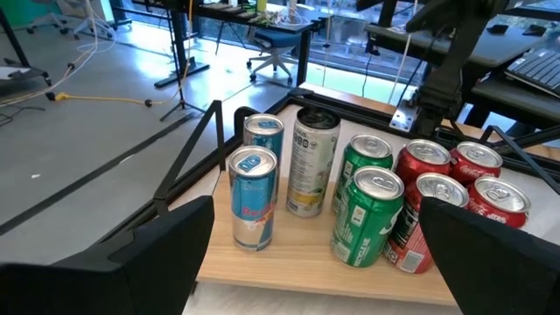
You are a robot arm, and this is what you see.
the spot at pixel (368, 273) camera distance - 351 mm.
the spot at pixel (520, 154) camera distance - 352 mm.
the spot at pixel (501, 132) camera distance - 407 mm.
the spot at pixel (95, 152) camera distance - 1962 mm.
the spot at pixel (129, 282) camera distance - 60 mm.
